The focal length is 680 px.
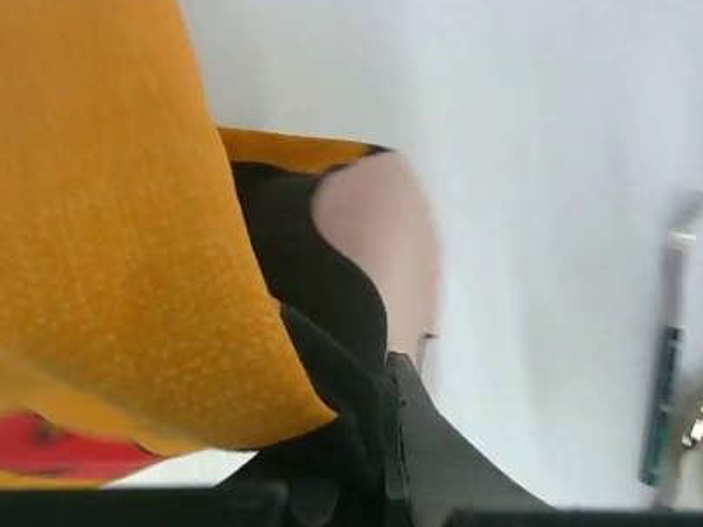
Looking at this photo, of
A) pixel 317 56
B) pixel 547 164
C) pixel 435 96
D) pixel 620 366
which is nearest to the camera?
pixel 317 56

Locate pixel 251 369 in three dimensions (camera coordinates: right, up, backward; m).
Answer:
(-0.015, -0.016, -0.103)

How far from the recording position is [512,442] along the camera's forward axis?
421 millimetres

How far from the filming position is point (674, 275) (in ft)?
1.60

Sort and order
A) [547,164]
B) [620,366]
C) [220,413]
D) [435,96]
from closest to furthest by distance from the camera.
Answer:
[220,413]
[435,96]
[547,164]
[620,366]

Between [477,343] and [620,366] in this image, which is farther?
[620,366]

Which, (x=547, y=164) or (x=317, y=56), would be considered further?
(x=547, y=164)

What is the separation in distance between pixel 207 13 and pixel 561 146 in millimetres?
234

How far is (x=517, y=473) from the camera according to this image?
1.392 ft

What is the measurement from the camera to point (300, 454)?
90 mm

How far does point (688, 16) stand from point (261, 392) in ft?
1.67

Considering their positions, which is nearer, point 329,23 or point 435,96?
point 329,23

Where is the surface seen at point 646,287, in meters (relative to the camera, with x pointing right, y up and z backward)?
(0.209, -0.017, -0.474)

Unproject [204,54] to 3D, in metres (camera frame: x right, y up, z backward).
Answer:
(-0.072, 0.102, -0.338)

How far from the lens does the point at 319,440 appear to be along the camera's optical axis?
94 millimetres

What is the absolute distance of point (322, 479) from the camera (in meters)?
0.08

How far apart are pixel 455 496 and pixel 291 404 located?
0.108 feet

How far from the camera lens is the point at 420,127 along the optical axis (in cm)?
39.1

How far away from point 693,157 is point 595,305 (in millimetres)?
144

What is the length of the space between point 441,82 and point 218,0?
0.437 feet

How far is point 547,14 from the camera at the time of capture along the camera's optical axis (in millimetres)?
433

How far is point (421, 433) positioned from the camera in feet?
0.32

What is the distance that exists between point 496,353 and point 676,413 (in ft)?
0.57
